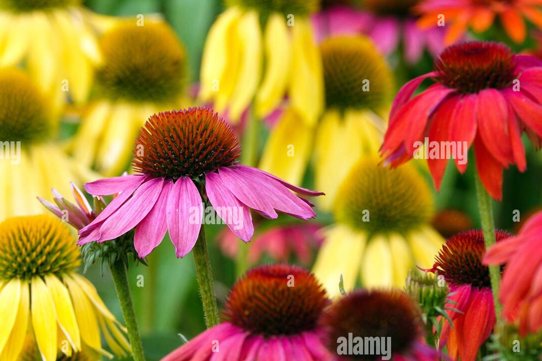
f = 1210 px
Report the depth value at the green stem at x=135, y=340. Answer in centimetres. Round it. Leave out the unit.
42
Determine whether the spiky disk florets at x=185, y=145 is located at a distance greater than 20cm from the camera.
yes
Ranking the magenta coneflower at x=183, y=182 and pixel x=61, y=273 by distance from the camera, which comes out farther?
pixel x=61, y=273
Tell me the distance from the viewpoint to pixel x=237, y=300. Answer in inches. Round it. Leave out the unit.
15
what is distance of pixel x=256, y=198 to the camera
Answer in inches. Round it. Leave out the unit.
16
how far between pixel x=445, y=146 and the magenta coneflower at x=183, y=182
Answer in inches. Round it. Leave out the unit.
4
